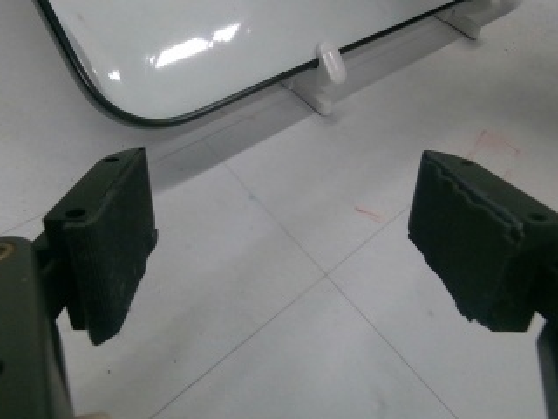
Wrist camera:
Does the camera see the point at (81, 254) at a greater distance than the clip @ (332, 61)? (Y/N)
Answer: N.
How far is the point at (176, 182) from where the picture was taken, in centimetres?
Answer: 17.5 cm.
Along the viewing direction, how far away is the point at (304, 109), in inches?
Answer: 8.7 in.
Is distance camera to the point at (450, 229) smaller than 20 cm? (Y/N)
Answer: Y.
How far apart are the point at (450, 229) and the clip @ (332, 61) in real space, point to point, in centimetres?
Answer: 12.9 cm.
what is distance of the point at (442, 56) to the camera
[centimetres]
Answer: 28.2 cm.
